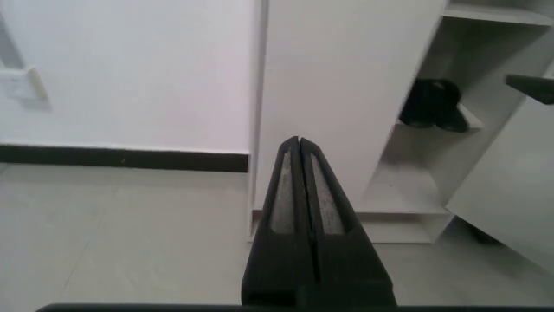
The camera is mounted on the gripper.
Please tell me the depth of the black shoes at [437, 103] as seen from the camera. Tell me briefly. The black shoes at [437, 103] sits about 64.8 cm away.
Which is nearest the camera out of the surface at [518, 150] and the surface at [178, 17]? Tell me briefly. The closer one is the surface at [518, 150].
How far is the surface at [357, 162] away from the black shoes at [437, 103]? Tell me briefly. Around 25.1 cm, point to point.
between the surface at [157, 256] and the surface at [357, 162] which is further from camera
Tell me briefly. Probably the surface at [157, 256].
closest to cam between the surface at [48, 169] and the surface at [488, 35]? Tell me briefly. The surface at [488, 35] is nearer.
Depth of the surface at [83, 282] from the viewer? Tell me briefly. Somewhere near 64.5 cm.
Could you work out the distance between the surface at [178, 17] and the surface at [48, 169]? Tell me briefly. Estimated: 63.2 cm.
